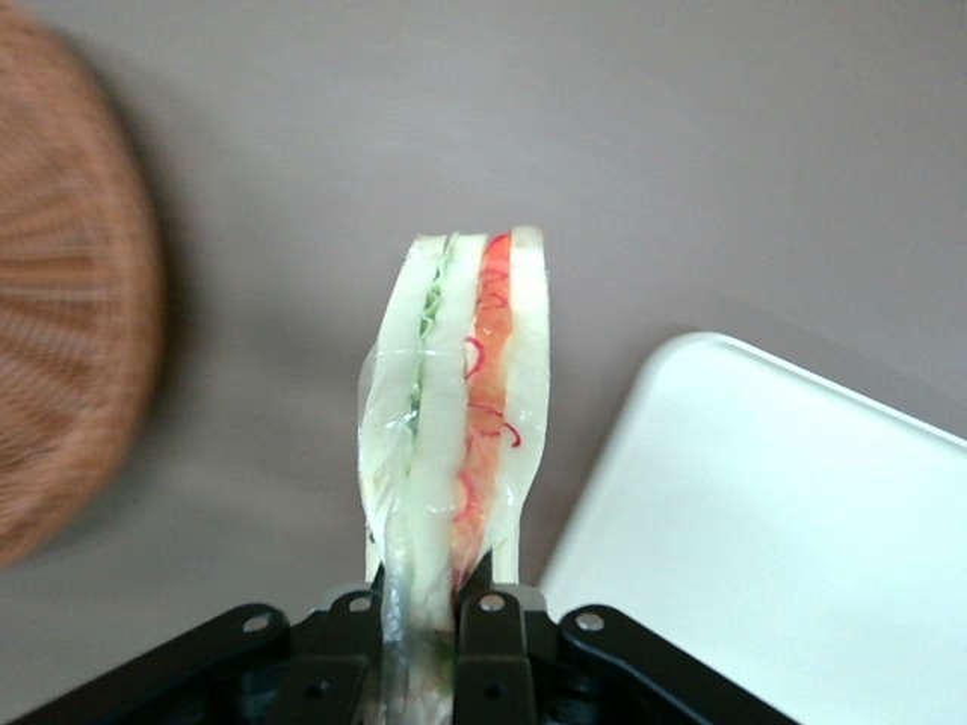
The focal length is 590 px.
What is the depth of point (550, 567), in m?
0.328
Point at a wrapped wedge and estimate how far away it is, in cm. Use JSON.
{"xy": [454, 408], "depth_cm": 14.3}
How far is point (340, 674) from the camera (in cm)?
9.0
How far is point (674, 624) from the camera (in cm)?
33.4
